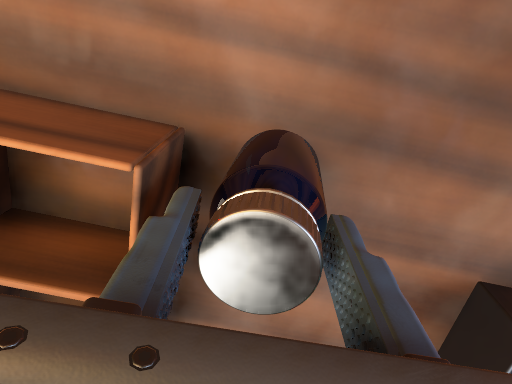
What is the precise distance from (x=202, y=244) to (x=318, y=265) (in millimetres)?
40

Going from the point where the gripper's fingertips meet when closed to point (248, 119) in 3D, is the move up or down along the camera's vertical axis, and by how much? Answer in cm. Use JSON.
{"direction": "up", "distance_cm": 5.6}

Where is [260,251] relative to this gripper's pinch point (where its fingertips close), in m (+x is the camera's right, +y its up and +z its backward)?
(-0.001, -0.008, 0.035)

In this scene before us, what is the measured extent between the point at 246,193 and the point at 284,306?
0.142 ft

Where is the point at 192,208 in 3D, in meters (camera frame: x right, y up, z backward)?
(-0.024, -0.006, -0.129)

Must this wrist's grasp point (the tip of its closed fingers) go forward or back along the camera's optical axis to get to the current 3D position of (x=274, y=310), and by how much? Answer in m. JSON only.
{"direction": "back", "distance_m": 0.026}

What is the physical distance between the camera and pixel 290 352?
0.061m

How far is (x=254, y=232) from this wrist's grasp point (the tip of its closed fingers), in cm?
3.8

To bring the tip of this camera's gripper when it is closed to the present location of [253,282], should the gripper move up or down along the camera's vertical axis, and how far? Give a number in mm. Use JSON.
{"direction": "down", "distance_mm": 19}

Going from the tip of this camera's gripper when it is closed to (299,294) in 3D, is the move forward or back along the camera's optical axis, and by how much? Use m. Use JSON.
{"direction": "back", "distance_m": 0.030}

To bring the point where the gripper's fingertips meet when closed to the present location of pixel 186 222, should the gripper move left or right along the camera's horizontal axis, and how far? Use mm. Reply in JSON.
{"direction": "left", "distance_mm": 27}

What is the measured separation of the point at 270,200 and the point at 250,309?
0.042 metres

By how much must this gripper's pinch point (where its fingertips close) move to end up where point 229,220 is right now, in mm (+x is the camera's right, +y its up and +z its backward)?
(-12, 3, 38)

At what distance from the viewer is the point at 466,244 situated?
0.761 ft

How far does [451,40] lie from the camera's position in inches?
7.26

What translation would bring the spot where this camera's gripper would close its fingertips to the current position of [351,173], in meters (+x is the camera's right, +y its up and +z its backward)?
(0.057, 0.024, -0.064)

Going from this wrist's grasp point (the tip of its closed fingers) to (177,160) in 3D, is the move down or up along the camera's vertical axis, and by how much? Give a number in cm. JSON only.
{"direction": "up", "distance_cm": 3.2}

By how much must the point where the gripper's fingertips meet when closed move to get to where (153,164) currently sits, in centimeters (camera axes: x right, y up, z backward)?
(-5.0, 2.5, -0.5)

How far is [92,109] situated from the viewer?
0.671 feet

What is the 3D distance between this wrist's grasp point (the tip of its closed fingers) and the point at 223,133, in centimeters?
8.0
